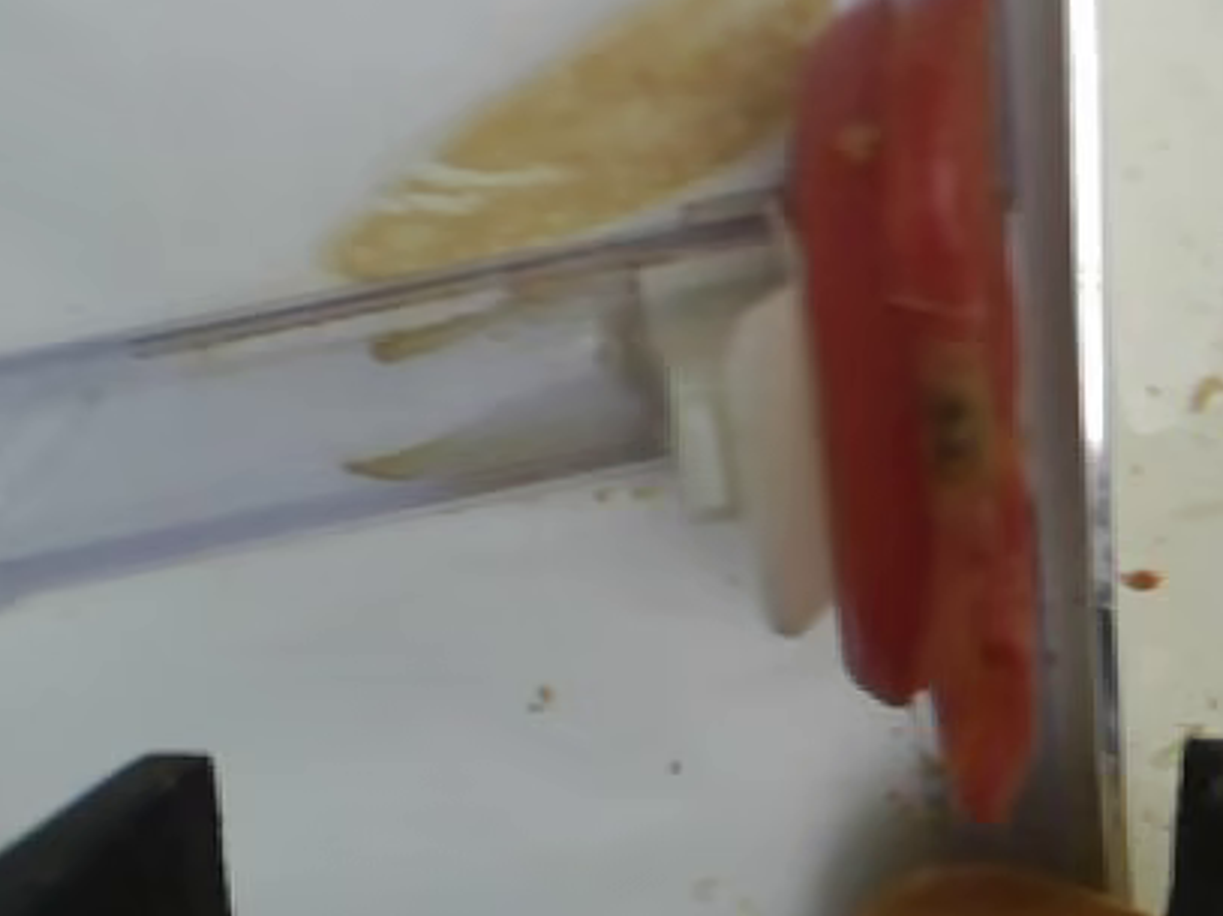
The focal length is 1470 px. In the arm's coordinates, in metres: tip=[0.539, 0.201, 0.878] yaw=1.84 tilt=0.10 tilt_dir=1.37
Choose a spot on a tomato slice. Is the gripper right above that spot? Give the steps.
Tomato slice: pixel (863, 370)
Going straight down, the gripper lands at: (629, 421)
Offset right in the image ≈ 0.022 m
Offset up in the image ≈ 0.025 m
Image right, in the arm's axes = (cos(yaw), sin(yaw)) = (cos(1.84), sin(1.84)) = (-0.266, 0.964)
Image up, in the arm's axes = (-sin(yaw), cos(yaw)) = (-0.964, -0.266)
Move = offset right × image right + offset up × image up = 0.022 × (-0.266, 0.964) + 0.025 × (-0.964, -0.266) = (-0.030, 0.015) m
Target = tip + move = (0.539, 0.201) + (-0.030, 0.015) = (0.509, 0.216) m
Distance to move = √((-0.030)² + 0.015²) = 0.034 m
Lined up (within 0.02 m)? 0.034 ≥ 0.02, so no
